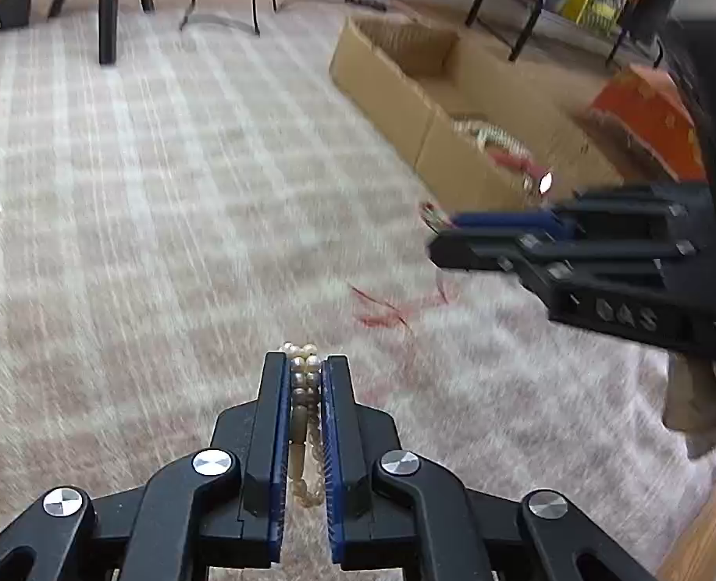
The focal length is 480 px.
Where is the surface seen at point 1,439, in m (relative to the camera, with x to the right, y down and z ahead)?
(-0.152, 0.071, 0.162)

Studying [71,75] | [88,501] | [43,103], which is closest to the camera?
[88,501]

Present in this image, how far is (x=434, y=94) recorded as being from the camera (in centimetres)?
47.8

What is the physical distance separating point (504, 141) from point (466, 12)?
2.058 meters

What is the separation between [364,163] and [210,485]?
12.60 inches

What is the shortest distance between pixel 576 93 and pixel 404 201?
1.937 metres

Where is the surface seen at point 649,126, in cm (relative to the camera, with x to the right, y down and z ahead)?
(107.7, -55.5, 144.4)

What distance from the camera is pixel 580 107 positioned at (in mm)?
1742

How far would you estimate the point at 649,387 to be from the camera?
1.072 feet

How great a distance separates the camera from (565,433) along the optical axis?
0.274 meters

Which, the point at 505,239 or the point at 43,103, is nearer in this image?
the point at 505,239

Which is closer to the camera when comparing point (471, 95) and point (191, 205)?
point (191, 205)

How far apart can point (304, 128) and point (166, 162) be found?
4.81 inches

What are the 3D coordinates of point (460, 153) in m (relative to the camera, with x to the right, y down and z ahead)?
(0.074, -0.096, 0.329)

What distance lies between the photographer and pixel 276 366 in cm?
11.6

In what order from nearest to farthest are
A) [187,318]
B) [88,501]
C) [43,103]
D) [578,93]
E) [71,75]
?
[88,501] → [187,318] → [43,103] → [71,75] → [578,93]

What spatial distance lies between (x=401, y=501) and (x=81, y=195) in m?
0.266

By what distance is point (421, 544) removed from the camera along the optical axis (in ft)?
0.218

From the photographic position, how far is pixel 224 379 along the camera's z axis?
224 mm

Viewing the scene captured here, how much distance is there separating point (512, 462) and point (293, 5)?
1.907ft

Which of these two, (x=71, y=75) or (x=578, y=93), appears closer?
(x=71, y=75)

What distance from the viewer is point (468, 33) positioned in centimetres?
183.3

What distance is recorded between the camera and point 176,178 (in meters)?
0.291
